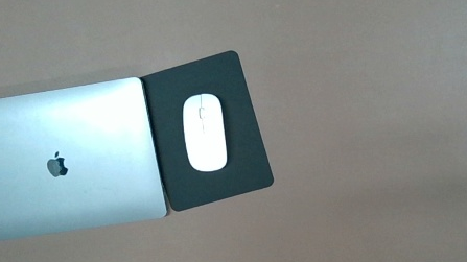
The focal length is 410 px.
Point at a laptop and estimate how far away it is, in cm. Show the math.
Location: (56, 160)
Edges: (43, 92), (65, 230)
Apparent size = sqrt((65 - 43)**2 + (230 - 92)**2) = 140 px
Physical size ~ 20.9 cm
Distance = focal length * physical size / apparent size = 410 * 20.9 / 140 = 61.2 cm
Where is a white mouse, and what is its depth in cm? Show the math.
Location: (203, 110)
Edges: (200, 94), (208, 171)
Apparent size = sqrt((208 - 200)**2 + (171 - 94)**2) = 77 px
Physical size ~ 11.2 cm
Distance = focal length * physical size / apparent size = 410 * 11.2 / 77 = 59.6 cm
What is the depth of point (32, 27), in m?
0.581
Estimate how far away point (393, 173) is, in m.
0.613
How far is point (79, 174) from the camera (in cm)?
60.2
